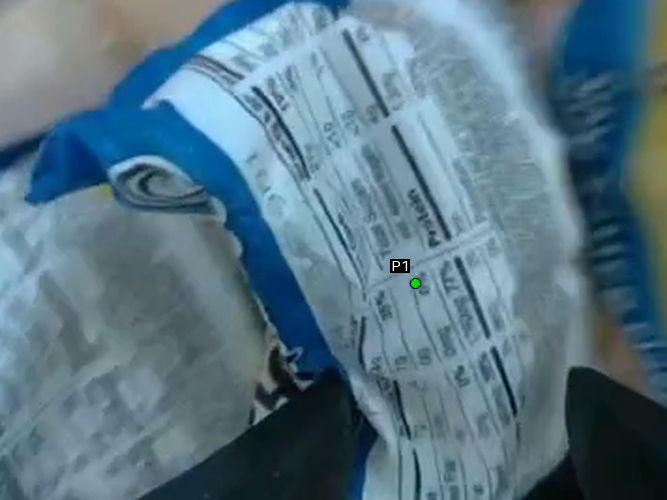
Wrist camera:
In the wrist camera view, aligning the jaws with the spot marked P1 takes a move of 9mm left and 21mm up.
